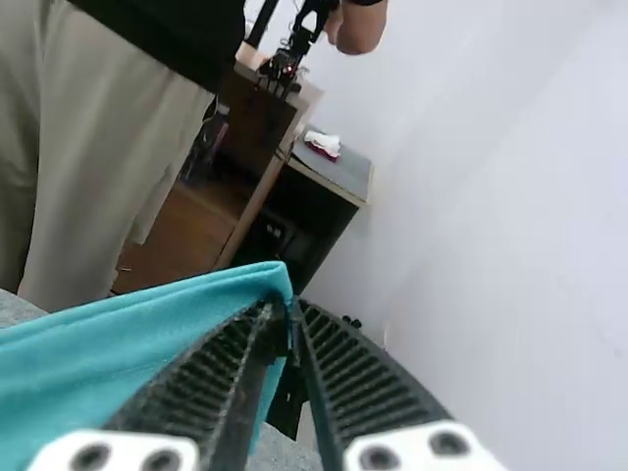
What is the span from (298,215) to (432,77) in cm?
65.3

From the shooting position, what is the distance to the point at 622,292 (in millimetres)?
733

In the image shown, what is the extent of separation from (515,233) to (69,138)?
960mm

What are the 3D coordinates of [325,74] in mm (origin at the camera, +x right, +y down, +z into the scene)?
(62, -544, 1564)

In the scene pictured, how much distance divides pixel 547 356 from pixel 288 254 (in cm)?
83.0

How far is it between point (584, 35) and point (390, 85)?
573 millimetres

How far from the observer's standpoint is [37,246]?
752 mm

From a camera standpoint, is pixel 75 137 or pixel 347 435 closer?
pixel 347 435

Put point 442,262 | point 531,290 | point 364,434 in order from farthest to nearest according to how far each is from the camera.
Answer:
point 442,262
point 531,290
point 364,434

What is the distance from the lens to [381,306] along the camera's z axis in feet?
5.172

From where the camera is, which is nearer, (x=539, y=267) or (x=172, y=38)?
(x=172, y=38)

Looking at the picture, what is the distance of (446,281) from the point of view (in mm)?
1251

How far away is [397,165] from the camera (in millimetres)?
1602

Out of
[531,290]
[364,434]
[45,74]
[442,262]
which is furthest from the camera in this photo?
[442,262]

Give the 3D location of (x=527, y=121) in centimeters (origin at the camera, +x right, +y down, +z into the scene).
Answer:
(62.4, -30.7, 127.0)

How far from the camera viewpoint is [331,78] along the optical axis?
156.7 centimetres

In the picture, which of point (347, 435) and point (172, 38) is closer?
point (347, 435)

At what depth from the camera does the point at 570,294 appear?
0.833 metres

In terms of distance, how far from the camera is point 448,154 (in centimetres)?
147.7

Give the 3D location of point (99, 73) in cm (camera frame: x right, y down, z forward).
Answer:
(-28.8, -21.6, 62.0)

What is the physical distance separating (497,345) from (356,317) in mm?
804

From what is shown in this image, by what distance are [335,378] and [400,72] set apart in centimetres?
155.6

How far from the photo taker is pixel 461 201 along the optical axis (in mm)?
1393
